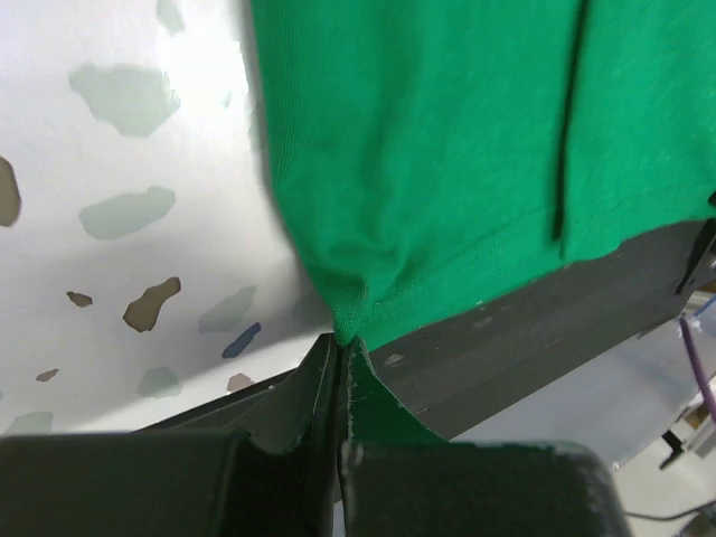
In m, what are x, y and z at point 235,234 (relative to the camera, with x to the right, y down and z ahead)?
(-0.036, -0.010, 0.121)

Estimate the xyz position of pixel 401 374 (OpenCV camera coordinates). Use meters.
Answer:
(0.017, 0.047, 0.203)

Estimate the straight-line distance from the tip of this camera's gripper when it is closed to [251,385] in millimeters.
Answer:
38

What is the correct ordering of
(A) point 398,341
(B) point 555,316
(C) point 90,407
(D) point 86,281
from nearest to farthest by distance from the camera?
(D) point 86,281 → (C) point 90,407 → (A) point 398,341 → (B) point 555,316

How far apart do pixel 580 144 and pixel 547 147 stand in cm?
1.4

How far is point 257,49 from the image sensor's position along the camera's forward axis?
97mm

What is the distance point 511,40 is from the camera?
129 mm

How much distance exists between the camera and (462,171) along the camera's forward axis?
14.3 centimetres

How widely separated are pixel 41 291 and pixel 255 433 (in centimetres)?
6.9

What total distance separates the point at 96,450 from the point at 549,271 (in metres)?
0.208

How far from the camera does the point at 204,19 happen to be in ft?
0.292

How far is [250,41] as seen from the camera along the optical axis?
9.6 cm

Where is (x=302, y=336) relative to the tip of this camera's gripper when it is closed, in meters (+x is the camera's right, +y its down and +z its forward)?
(-0.014, -0.001, 0.009)

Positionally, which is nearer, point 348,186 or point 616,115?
point 348,186

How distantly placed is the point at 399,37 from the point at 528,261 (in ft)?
0.373

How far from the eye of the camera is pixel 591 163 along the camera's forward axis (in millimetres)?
168

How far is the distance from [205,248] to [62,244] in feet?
0.106

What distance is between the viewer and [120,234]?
10.4cm

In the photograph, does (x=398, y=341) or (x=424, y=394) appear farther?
(x=424, y=394)

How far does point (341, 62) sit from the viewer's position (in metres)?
0.106

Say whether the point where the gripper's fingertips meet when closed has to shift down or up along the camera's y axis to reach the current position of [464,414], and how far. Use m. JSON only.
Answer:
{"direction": "down", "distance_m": 0.062}

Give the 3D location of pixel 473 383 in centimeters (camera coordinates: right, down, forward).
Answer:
(6.1, 6.3, 24.7)

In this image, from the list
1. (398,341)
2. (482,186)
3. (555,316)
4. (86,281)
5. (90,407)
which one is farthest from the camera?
(555,316)

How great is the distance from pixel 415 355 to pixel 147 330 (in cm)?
11.7

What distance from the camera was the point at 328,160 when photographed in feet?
0.386

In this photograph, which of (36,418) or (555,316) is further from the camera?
(555,316)

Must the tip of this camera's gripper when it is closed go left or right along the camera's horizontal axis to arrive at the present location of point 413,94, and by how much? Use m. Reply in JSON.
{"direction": "right", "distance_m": 0.021}
